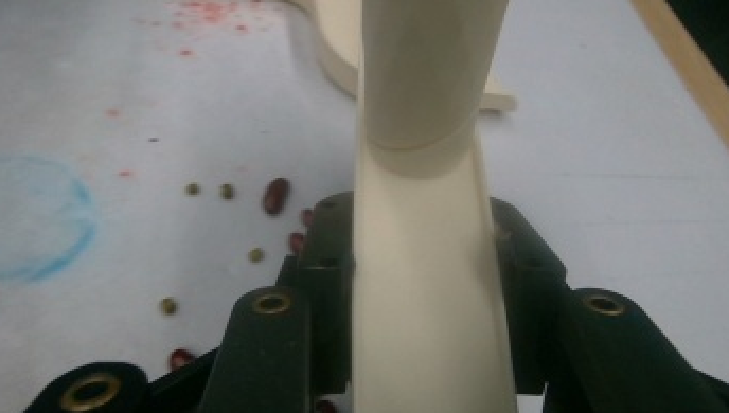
Prompt: I'm trying to figure out if the surface at [683, 121] or the brush @ [424, 316] is closer to the camera. Which? Tell me briefly.
Response: The brush @ [424, 316] is closer to the camera.

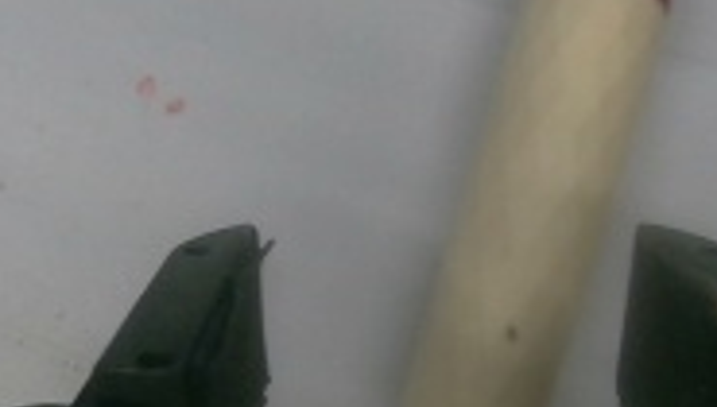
Prompt: I'm trying to figure out if the surface at [346, 160] or the red-tipped wooden handle @ [529, 284] is closer to the camera. Which? Tell me briefly.
Response: The red-tipped wooden handle @ [529, 284] is closer to the camera.

